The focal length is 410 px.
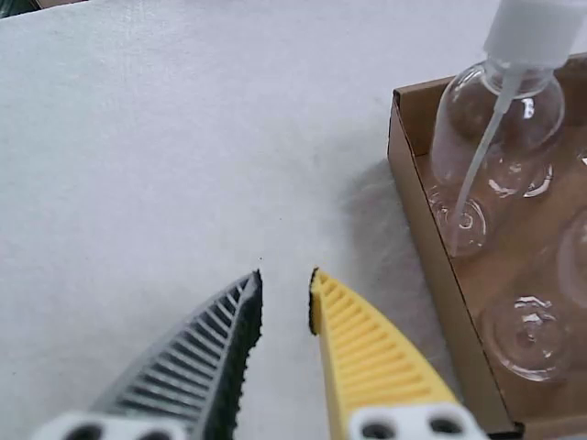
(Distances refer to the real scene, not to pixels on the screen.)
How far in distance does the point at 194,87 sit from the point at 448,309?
0.254 metres

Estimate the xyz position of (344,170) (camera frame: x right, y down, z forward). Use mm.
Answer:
(34, -34, 280)

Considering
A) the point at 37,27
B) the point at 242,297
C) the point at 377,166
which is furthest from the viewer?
the point at 37,27

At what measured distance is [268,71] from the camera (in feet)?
1.102

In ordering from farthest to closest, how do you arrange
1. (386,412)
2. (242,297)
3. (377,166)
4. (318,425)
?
(377,166) > (318,425) > (242,297) > (386,412)

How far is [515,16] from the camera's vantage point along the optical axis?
0.124 m

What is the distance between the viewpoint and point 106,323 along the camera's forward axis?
0.242m

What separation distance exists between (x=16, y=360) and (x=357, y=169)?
23.8cm

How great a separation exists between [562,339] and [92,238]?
0.287 m

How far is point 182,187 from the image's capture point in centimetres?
28.4

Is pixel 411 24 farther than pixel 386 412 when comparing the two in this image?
Yes

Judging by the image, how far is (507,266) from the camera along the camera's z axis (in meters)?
0.248

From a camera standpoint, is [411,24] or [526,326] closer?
[526,326]

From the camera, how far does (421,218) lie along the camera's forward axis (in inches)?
8.70

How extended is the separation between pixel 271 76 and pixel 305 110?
1.92 inches

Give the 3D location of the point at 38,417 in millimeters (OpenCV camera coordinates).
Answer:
(-141, 108, 227)

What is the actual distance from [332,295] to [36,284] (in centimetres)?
21.9

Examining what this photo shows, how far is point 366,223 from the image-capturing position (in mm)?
262

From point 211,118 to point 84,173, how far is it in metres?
0.100

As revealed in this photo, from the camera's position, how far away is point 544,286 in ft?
0.785

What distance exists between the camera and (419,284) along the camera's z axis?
24.1cm

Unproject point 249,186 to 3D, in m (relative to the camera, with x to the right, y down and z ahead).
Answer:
(-0.030, -0.024, 0.279)

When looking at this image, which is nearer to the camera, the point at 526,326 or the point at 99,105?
the point at 526,326
